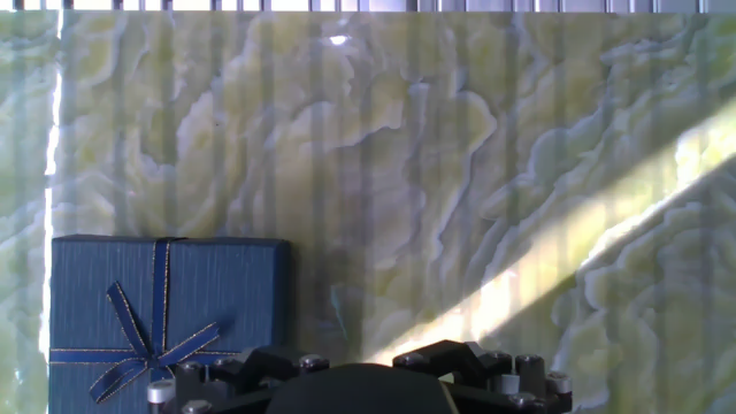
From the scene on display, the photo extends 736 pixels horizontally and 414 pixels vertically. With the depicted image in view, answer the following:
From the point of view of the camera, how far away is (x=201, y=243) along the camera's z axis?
0.35 metres

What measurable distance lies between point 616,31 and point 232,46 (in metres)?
0.31

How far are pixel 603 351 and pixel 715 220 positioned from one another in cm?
14.3

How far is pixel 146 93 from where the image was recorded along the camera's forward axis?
419 mm

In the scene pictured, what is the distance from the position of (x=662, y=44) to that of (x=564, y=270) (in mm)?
203

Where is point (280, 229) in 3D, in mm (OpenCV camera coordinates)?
(-74, 22, 422)

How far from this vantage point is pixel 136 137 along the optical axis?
0.42 meters

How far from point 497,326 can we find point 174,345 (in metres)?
0.25

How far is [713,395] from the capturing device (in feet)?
1.41

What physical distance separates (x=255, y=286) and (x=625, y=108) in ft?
1.07

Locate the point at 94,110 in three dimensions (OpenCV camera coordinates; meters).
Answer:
(-0.221, -0.073, 0.418)

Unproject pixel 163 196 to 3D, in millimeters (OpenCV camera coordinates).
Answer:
(-167, -5, 419)

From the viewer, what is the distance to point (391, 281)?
423mm

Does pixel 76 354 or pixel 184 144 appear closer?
pixel 76 354

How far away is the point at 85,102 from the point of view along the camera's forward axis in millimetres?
418

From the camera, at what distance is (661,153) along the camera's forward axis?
0.43 meters

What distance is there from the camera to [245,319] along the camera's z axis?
34.6 centimetres

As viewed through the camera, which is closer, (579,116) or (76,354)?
(76,354)

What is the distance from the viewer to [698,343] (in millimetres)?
429

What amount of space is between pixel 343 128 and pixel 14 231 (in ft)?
0.90
